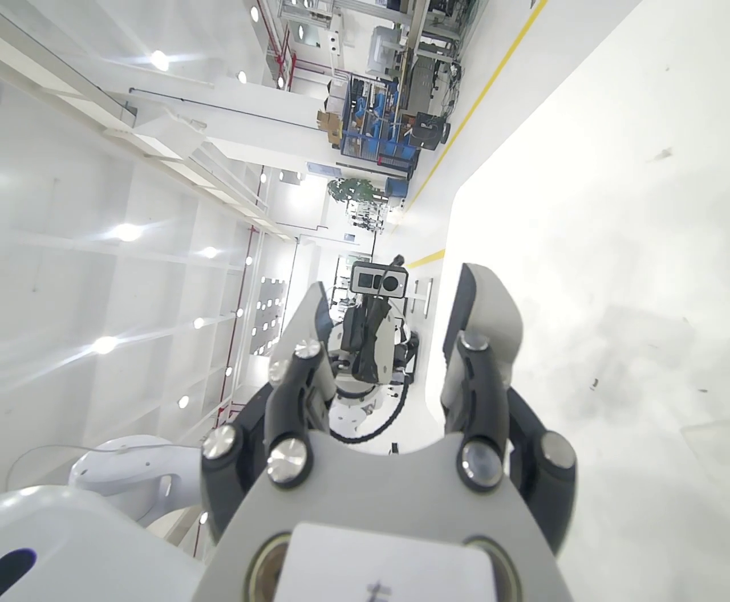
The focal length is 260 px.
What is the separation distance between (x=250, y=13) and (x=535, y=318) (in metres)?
7.952

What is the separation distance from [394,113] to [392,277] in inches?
175.17

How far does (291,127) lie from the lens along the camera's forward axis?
15.048 feet

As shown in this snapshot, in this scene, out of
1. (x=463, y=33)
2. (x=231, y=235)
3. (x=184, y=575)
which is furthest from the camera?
(x=231, y=235)

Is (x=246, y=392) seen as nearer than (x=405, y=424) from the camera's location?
No

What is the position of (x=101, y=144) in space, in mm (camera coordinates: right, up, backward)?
(-4240, 2043, -3771)

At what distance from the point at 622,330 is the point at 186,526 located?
6790 millimetres

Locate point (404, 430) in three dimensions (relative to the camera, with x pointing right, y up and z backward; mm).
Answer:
(213, -1848, -3153)

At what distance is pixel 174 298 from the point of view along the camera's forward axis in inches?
200.99

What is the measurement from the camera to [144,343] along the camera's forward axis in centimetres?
455.6

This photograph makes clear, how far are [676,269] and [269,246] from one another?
8229mm

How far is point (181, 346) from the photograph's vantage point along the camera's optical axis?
5376 millimetres

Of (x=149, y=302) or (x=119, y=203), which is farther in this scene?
(x=149, y=302)

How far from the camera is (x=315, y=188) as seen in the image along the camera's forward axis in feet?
23.149

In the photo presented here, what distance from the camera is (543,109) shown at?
14.99 inches

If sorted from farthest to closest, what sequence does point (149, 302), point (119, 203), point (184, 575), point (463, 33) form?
point (149, 302), point (119, 203), point (463, 33), point (184, 575)

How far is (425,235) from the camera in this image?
351.8cm

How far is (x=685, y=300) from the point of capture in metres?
0.181

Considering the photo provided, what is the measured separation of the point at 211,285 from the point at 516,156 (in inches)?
281.88

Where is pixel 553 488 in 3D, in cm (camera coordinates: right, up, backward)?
(4.0, -4.9, -6.0)

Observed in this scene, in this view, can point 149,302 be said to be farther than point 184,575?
Yes

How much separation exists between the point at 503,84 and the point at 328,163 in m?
3.472

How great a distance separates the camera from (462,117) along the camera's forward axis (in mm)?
2769
